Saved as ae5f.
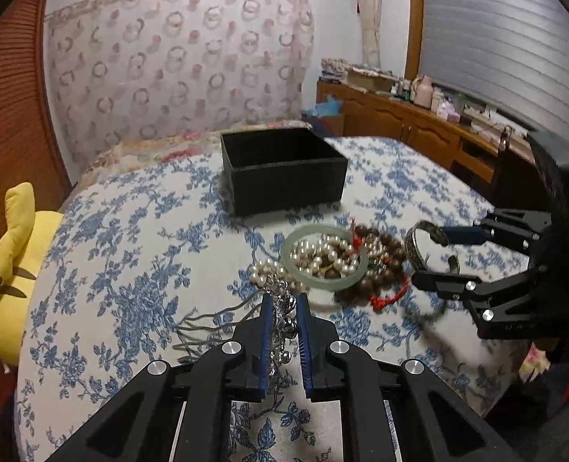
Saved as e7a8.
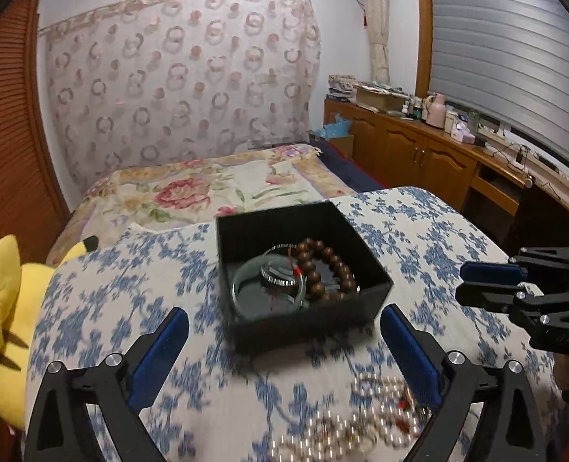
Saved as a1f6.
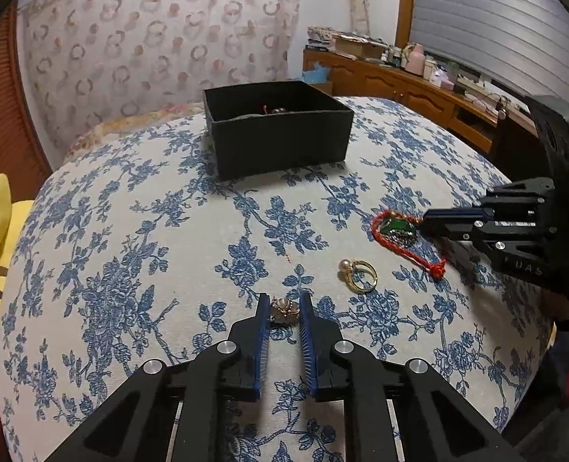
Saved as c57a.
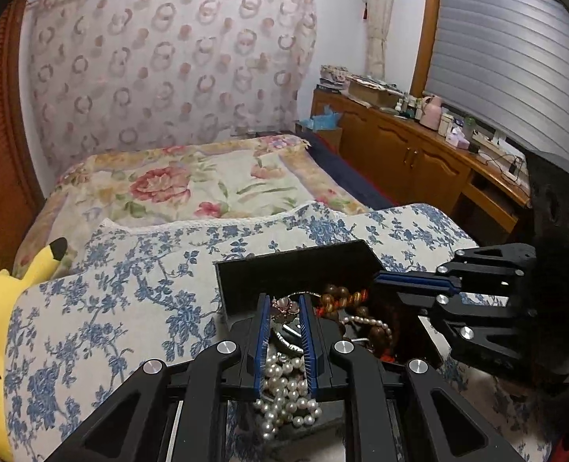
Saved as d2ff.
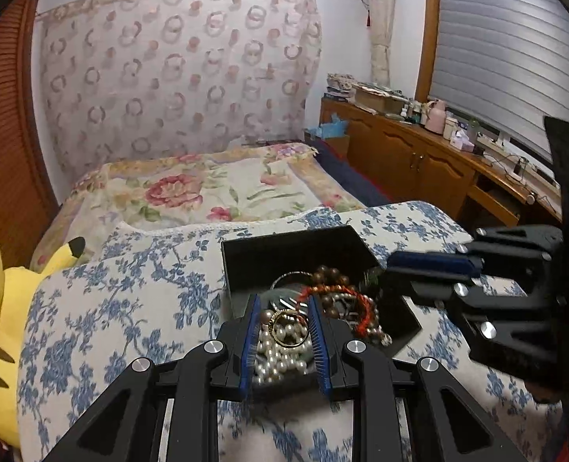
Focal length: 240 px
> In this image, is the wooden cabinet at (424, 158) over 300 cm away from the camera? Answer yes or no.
No
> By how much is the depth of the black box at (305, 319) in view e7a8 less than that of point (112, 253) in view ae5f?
4.7 cm
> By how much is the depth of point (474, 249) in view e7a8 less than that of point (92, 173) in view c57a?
53.0 cm
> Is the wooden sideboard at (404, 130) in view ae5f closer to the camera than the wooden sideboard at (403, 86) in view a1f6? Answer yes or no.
No
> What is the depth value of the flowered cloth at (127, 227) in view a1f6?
16.9 cm
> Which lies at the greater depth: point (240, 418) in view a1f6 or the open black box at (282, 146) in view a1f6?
The open black box at (282, 146) in view a1f6
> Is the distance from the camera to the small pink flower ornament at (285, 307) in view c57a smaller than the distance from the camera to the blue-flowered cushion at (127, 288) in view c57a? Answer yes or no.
Yes
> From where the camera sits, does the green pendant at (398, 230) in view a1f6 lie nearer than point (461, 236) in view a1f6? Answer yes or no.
No
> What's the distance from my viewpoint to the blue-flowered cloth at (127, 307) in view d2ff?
20.3 cm
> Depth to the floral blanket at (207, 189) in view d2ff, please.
95.7 cm
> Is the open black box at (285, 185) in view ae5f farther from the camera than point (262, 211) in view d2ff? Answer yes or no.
No
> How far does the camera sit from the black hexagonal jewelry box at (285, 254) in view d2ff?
23.1 cm
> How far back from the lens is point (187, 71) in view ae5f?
155.8 cm
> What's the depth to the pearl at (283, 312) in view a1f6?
12.4 cm
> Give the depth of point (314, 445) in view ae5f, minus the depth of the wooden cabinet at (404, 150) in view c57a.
-123.6 cm
